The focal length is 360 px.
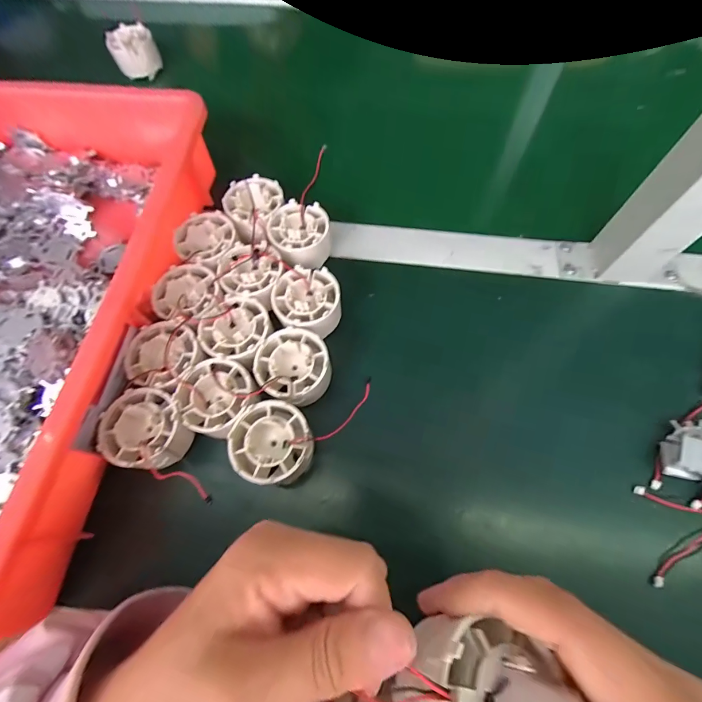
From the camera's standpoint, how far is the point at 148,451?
23.9cm

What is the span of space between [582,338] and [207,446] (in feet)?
1.178

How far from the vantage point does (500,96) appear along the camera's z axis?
61.8 cm

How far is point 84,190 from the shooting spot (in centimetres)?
36.0

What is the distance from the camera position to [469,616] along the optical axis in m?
0.124

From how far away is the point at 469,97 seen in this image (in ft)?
1.984

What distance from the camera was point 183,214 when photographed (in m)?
0.317

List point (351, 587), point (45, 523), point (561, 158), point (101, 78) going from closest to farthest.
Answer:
point (351, 587), point (45, 523), point (561, 158), point (101, 78)

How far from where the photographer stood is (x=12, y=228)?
34.3 cm

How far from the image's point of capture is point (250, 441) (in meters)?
0.239

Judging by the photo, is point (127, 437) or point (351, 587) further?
point (127, 437)

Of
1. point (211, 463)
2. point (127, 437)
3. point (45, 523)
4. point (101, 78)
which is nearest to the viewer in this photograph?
point (45, 523)

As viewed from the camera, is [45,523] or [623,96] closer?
[45,523]

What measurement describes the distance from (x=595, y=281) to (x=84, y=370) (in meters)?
0.393

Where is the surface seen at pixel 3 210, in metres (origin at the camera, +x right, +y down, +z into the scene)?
(-0.330, -0.134, 0.344)

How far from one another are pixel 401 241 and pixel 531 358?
0.190m

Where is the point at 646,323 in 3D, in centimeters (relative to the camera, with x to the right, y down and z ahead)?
(26.2, -2.5, 32.0)

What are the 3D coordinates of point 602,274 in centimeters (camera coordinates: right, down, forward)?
(21.5, -6.5, 30.9)

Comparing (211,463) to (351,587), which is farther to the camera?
(211,463)

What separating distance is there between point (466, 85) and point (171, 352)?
64.1cm

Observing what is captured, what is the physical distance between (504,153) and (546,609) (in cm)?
74.9

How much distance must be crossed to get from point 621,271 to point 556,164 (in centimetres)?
48.7

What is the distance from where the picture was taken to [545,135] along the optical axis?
646mm
